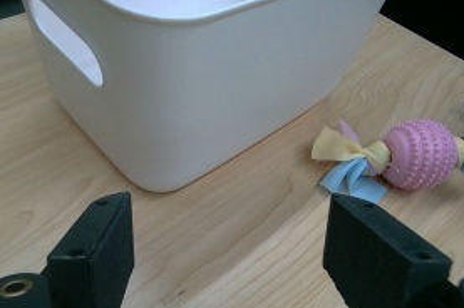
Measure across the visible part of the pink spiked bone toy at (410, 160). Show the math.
True size ≈ 5.5 cm
Opposite edges: (410, 121), (411, 190)
Apparent size = √((411 − 410)² + (190 − 121)²) = 69 px
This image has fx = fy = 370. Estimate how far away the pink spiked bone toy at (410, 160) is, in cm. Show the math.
Depth = focal length × true size / apparent size = 370 × 5.5 / 69 = 29.5 cm
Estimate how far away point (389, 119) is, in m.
0.366
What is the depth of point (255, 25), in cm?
18.5
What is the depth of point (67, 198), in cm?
27.0
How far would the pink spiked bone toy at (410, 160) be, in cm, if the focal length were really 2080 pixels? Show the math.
Depth = focal length × true size / apparent size = 2080 × 5.5 / 69 = 165.8 cm
